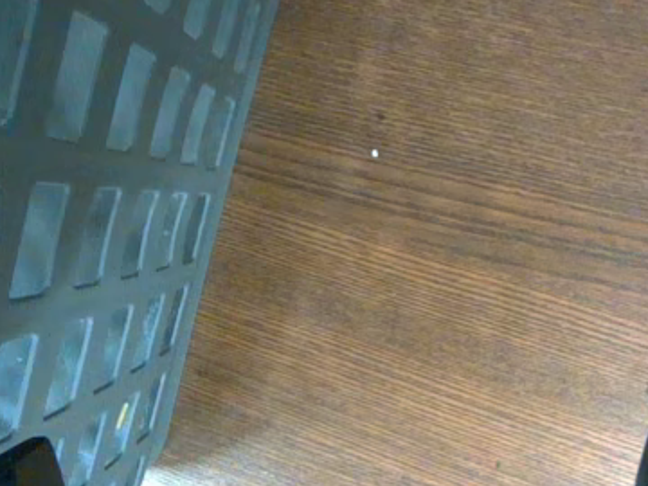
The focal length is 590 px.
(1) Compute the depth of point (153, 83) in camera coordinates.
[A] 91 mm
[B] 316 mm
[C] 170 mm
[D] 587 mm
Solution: C
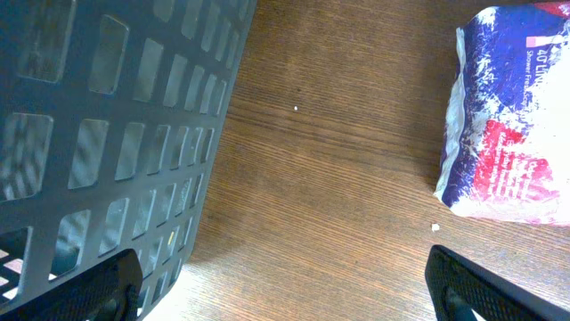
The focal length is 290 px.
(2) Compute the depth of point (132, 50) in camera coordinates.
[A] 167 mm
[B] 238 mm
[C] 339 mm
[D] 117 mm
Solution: D
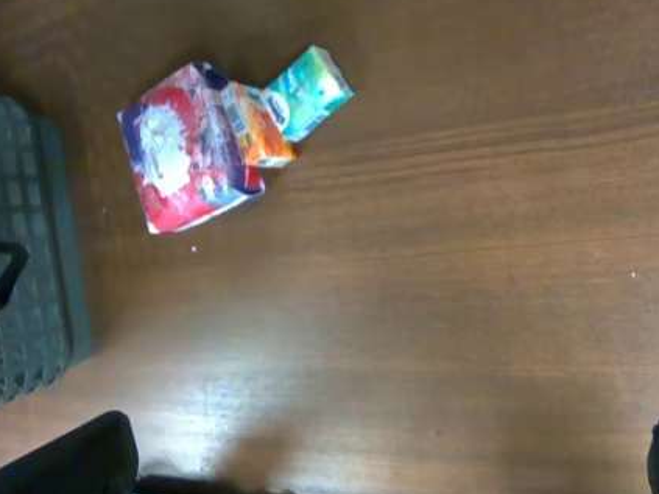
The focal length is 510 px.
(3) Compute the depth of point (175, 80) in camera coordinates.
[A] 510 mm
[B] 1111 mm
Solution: A
